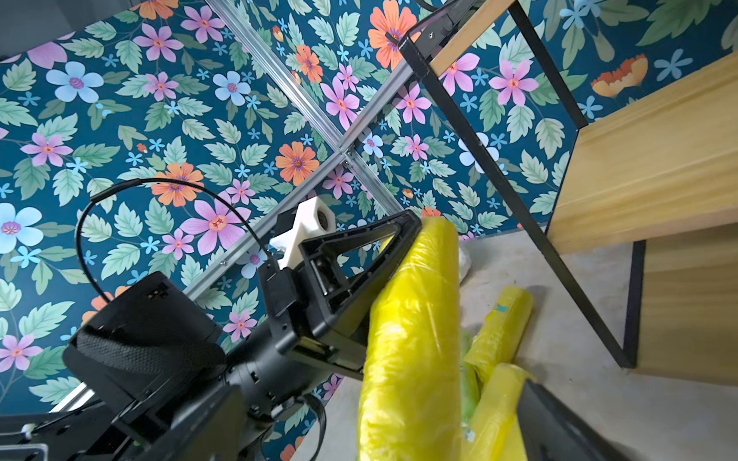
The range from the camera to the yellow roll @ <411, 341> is 12.7 cm.
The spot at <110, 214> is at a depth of 63.1 cm.
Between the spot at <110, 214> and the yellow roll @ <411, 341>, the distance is 76.8 cm.
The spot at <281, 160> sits 80.1 cm from the camera.
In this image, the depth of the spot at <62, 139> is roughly 61.7 cm.
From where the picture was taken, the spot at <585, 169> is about 28.8 cm away.
